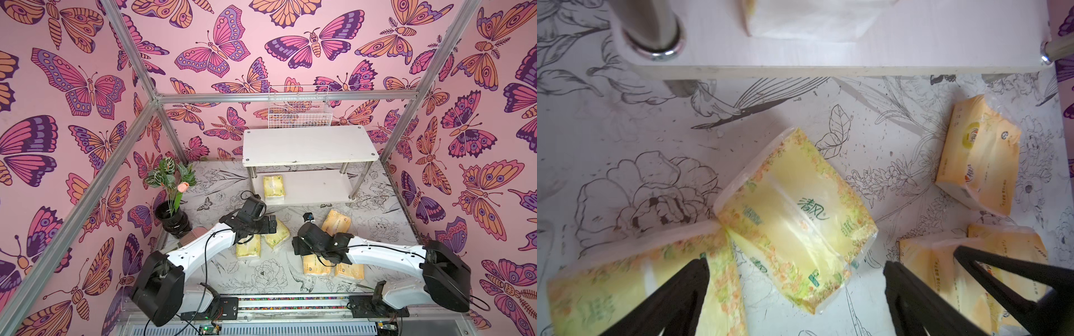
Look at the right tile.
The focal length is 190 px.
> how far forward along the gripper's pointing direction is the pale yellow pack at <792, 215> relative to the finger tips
6.3 cm.
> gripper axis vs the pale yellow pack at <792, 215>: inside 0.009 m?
No.
